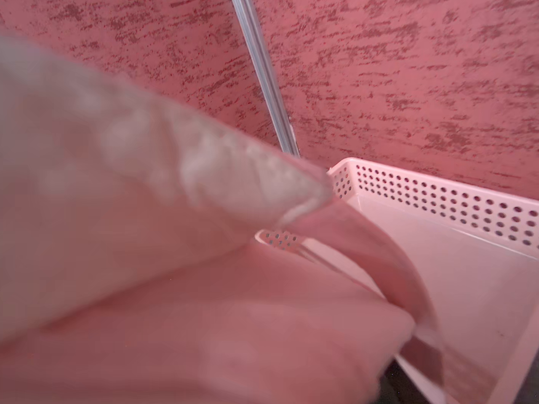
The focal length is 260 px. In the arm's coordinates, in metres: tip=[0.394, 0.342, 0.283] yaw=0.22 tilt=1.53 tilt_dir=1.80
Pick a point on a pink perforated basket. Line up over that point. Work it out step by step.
Pink perforated basket: pixel (471, 278)
Where the gripper would land: below the picture
Error right in the picture ≈ 0.185 m
Error up in the picture ≈ 0.187 m
Picture right, in the arm's axes = (cos(yaw), sin(yaw)) = (cos(0.22), sin(0.22)) = (0.976, 0.218)
Picture up, in the arm's axes = (-sin(yaw), cos(yaw)) = (-0.218, 0.976)
Move = error right × picture right + error up × picture up = 0.185 × (0.976, 0.218) + 0.187 × (-0.218, 0.976) = (0.140, 0.223) m
Target = tip + move = (0.394, 0.342) + (0.140, 0.223) = (0.534, 0.565) m
Distance to move = √(0.140² + 0.223²) = 0.263 m
Lined up before moving (within 0.02 m)? 0.263 ≥ 0.02, so no
